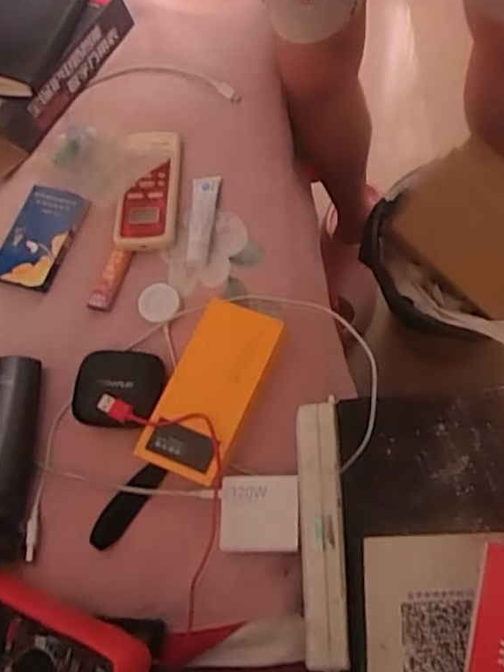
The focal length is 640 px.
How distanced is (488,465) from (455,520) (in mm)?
53

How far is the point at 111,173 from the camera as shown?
2.046 ft

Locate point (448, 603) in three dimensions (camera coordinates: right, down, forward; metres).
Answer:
(0.153, 0.206, 0.486)

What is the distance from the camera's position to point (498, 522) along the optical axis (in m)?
0.500

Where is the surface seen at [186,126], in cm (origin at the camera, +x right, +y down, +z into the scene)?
(-6.3, -21.4, 65.3)

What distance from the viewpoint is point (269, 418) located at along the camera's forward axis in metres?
0.556

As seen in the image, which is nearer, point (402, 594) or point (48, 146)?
point (402, 594)

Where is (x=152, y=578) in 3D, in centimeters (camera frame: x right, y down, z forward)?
(-7.2, 18.5, 52.3)

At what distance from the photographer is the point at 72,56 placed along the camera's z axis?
0.677 metres

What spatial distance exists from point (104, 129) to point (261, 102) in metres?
0.159

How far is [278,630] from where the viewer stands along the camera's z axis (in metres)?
0.510

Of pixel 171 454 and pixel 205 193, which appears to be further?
pixel 205 193

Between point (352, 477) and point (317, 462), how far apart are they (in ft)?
0.188

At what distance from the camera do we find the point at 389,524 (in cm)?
51.2

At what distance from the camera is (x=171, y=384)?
0.553 meters

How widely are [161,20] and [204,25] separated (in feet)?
0.174

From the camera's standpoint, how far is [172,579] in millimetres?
516

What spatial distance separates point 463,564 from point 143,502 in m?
0.261

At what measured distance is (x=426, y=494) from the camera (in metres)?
0.518

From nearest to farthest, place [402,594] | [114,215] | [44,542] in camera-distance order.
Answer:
[402,594] < [44,542] < [114,215]

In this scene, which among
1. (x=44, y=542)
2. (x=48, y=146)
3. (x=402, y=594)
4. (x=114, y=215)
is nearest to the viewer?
(x=402, y=594)

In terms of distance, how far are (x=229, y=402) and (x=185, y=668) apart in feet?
0.665

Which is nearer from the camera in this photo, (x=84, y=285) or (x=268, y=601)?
(x=268, y=601)
